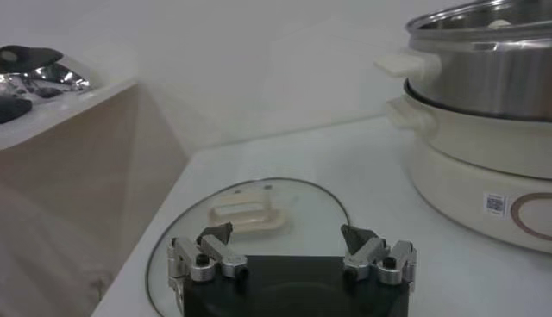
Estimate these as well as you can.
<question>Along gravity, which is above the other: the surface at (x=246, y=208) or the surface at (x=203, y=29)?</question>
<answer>The surface at (x=203, y=29)</answer>
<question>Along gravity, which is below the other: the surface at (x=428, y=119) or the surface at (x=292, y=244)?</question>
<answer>The surface at (x=292, y=244)</answer>
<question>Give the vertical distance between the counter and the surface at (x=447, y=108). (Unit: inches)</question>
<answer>5.8 inches</answer>
